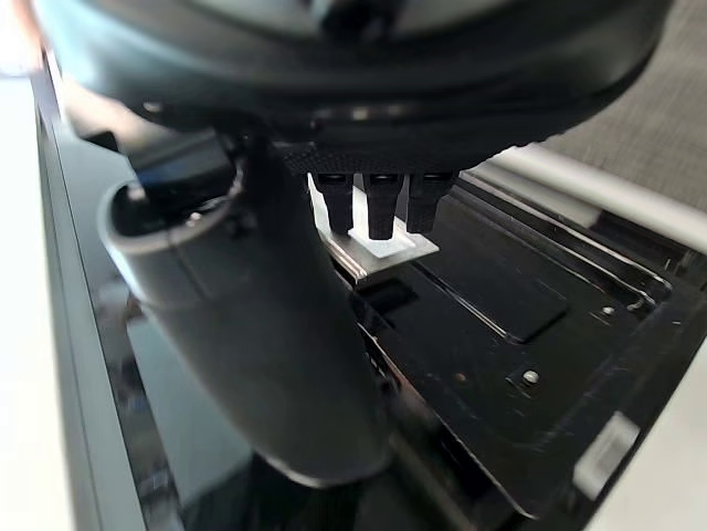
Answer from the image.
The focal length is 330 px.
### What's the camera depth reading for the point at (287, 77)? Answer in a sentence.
It's about 4.6 cm away.

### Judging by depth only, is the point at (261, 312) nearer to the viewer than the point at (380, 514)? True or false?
true

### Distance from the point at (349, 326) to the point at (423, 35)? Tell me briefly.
Around 5.6 cm, point to point.

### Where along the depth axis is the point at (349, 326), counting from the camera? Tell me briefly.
Roughly 7.6 cm.

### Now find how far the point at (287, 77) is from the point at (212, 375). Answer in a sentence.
It's about 5.3 cm.

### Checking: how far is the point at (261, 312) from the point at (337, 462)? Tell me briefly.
About 4.8 cm, straight-line.

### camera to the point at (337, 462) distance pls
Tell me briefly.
Roughly 8.2 cm.

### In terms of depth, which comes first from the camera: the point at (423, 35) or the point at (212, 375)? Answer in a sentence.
The point at (423, 35) is in front.

